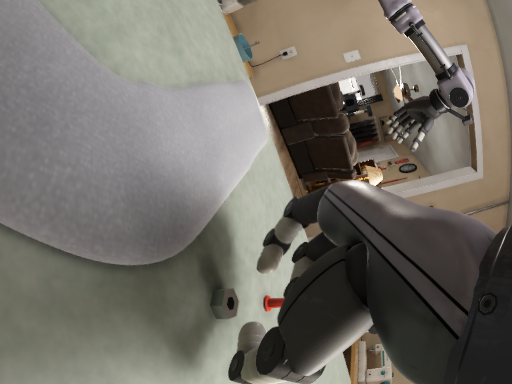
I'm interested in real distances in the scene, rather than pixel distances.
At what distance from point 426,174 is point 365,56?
3.889m

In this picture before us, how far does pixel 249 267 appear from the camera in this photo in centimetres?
21.4

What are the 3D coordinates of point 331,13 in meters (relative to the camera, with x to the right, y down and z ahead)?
(0.530, -1.252, 1.502)

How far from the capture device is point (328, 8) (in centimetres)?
149.0

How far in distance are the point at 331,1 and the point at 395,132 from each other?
1411 millimetres

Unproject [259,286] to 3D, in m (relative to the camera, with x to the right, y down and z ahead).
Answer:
(0.003, 0.084, 0.223)

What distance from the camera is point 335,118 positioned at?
11.045 feet

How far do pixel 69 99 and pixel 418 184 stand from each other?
2330mm

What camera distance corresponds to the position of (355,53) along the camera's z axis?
1588mm

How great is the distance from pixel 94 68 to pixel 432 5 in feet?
7.133

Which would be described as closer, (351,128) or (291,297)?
(291,297)

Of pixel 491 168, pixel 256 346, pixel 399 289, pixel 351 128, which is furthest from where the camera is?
pixel 351 128

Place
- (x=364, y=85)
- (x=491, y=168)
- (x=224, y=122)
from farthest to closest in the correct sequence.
(x=364, y=85), (x=491, y=168), (x=224, y=122)

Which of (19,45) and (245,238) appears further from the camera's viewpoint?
(245,238)

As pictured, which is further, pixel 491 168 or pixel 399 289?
pixel 491 168

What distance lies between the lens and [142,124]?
0.122 m

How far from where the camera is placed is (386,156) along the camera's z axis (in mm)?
5914

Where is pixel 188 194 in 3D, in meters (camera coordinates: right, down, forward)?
(-0.038, 0.001, 0.147)

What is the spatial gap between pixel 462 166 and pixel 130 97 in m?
3.783

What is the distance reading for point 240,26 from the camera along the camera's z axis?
1.700 m

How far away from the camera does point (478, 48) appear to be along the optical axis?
126.0cm

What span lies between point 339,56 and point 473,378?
1971 millimetres

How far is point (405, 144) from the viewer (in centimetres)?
597.5
